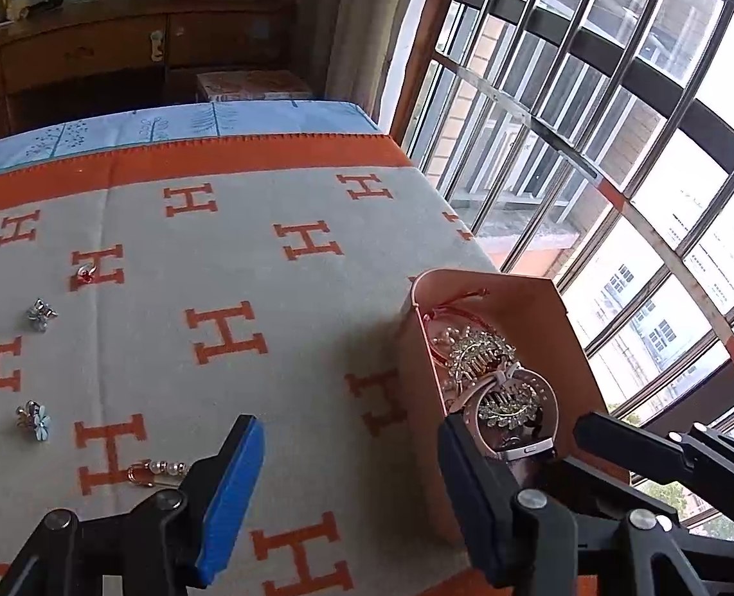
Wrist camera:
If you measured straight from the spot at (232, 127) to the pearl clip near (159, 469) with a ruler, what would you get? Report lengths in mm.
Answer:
around 401 mm
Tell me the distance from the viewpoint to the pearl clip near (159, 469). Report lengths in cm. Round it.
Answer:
around 18 cm
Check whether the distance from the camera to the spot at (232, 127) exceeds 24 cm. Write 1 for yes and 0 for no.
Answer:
1
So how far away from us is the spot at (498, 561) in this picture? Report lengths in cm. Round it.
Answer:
around 6 cm
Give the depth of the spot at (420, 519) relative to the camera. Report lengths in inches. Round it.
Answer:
around 8 in
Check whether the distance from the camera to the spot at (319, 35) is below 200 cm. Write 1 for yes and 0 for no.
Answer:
1
